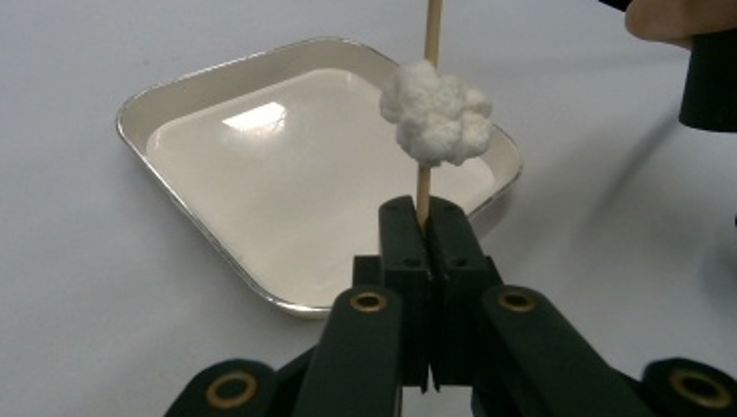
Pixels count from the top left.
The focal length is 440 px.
For the shallow metal tray seen at (149, 103) versus the surface at (137, 279), closer to the camera is the surface at (137, 279).
From the lens, the surface at (207, 221) is about 18 cm away.
As for the surface at (57, 23) and the surface at (37, 387), the farther away is the surface at (57, 23).
Between the surface at (511, 225) and the surface at (203, 61), the one lying at greater depth is the surface at (203, 61).
Going straight from the surface at (511, 225) to the shallow metal tray seen at (149, 103) covers 18 cm.
